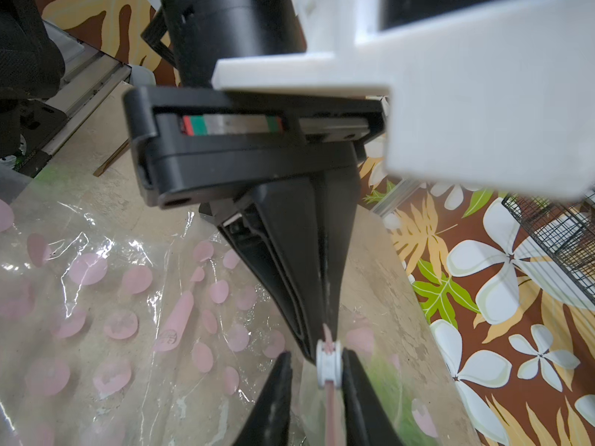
How much more distant than the spot at pixel column 84, row 380 is the spot at pixel column 550, row 217? Roughly is fine.
Answer: 24 cm.
How much more distant than the spot at pixel column 22, row 400 is the spot at pixel column 232, row 327? Roughly is fine.
Answer: 11 cm.
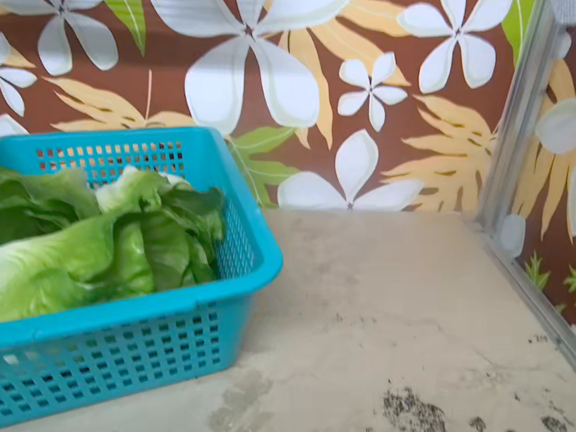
How much more distant than the spot at pixel column 234, row 406 is the spot at pixel column 331, row 108? Roughly is fine.
Answer: 26 cm.
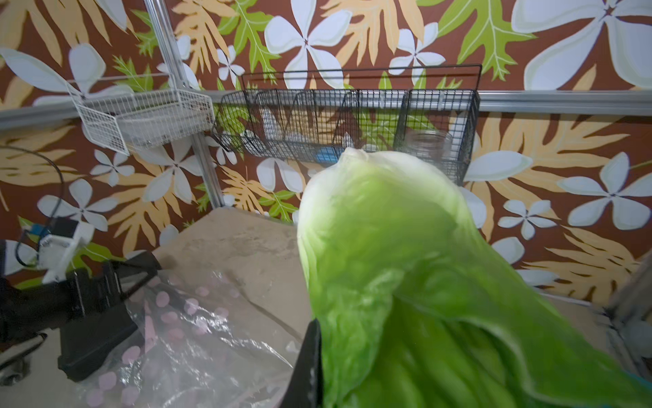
How much more distant than the spot at pixel column 267, row 67 is the spot at pixel column 253, row 218? Roughly is fine.
Answer: 24 cm.
